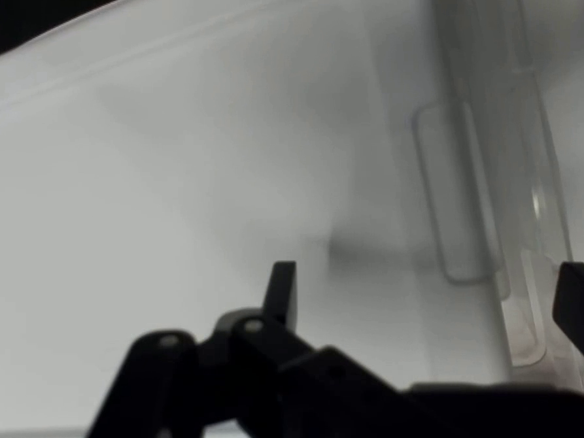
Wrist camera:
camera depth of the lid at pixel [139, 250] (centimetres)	20
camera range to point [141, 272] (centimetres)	20
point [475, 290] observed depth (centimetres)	15
